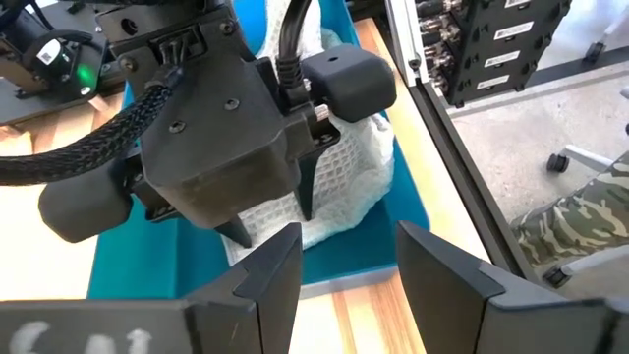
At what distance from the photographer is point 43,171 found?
0.087m

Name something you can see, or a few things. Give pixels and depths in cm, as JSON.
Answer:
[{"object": "pale waffle-weave towel", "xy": [359, 162], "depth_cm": 22.3}]

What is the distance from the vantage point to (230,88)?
0.117 meters

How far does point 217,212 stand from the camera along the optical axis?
0.118m

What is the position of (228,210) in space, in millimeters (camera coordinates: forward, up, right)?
(120, -12, -34)

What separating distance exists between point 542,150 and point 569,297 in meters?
0.514

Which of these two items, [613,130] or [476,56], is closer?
[476,56]

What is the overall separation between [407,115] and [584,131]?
126.0 centimetres

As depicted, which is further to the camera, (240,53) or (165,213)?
(165,213)

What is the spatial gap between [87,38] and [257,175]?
37.7 cm

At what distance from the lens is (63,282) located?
0.828 feet

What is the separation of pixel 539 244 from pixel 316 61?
704 millimetres

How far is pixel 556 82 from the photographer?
1277 mm

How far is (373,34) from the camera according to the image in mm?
335

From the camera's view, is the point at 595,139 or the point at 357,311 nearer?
the point at 357,311

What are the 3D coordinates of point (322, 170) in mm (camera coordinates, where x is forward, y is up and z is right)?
(229, 7, 4)

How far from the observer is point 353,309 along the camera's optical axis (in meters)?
0.205

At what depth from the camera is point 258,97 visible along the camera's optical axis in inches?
4.46
